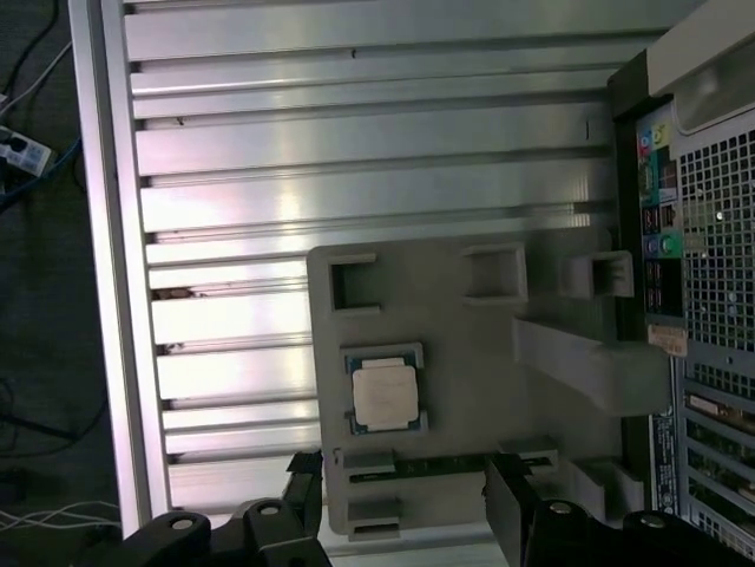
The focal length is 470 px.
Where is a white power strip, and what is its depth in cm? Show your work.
Pixel: (35, 158)
Edges: (16, 167), (29, 138)
Apparent size = sqrt((29 - 16)^2 + (167 - 138)^2) = 32 px
True size ≈ 7.4 cm
Depth = focal length * true size / apparent size = 470 * 7.4 / 32 = 108.7 cm
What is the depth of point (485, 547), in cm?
34.4
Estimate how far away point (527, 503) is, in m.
0.116
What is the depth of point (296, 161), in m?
0.326
